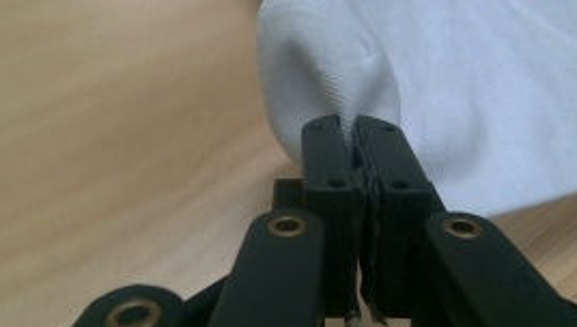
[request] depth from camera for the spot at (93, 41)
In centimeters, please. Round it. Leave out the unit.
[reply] 21
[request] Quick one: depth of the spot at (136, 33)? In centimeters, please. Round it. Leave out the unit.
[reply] 21
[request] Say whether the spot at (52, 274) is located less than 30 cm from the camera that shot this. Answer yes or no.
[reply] yes
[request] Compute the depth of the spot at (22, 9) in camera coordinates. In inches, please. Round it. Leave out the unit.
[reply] 8
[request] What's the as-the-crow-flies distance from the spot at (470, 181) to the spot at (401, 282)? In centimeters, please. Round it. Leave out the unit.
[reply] 8
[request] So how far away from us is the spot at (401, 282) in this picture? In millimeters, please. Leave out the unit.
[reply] 84
